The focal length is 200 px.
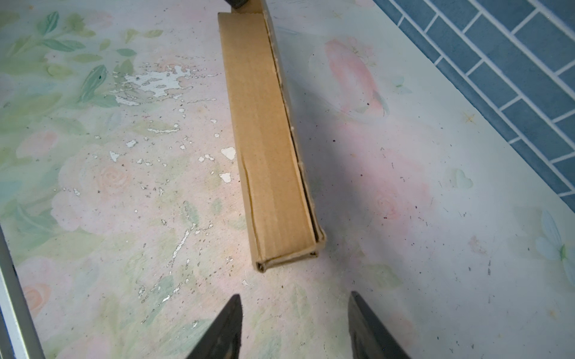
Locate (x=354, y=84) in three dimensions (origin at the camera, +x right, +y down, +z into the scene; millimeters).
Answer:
(115, -179, 375)

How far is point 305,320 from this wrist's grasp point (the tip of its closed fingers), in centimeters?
17.5

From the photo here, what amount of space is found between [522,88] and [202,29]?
57.8 cm

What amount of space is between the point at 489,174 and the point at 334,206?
11.87 inches

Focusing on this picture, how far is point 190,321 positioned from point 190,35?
1.332ft

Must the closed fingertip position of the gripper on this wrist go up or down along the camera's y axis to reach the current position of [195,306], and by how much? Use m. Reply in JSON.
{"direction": "down", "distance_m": 0.073}

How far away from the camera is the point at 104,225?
0.236 metres

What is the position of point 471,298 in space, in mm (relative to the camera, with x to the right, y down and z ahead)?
(250, 144, 282)

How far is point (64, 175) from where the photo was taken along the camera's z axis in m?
0.245

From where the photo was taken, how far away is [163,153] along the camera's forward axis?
0.897 feet

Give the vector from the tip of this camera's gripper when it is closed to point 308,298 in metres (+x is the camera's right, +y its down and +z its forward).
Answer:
(0.021, 0.076, 0.153)

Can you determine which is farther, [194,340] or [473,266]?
[473,266]

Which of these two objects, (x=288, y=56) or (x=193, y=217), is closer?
(x=193, y=217)

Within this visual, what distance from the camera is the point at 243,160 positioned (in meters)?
0.144

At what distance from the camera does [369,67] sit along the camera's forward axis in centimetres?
39.7

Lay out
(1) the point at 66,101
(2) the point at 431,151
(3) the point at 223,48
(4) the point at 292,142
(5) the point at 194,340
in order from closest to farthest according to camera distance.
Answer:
(4) the point at 292,142
(3) the point at 223,48
(5) the point at 194,340
(1) the point at 66,101
(2) the point at 431,151

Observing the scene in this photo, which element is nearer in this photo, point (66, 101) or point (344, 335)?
point (344, 335)

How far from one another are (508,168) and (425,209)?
0.209 metres

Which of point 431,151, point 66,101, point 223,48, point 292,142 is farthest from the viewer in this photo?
point 431,151

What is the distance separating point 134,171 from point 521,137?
670 mm

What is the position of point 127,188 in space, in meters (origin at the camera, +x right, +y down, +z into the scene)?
(-0.205, 0.001, 0.252)

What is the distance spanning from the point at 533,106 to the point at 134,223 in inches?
25.94

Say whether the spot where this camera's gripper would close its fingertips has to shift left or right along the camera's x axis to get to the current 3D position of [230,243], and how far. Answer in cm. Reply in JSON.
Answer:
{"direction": "left", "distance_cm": 7.6}

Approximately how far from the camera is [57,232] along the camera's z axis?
0.742ft

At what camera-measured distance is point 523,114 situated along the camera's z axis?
0.380m

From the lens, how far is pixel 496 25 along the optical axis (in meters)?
0.356

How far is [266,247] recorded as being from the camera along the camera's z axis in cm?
12.7
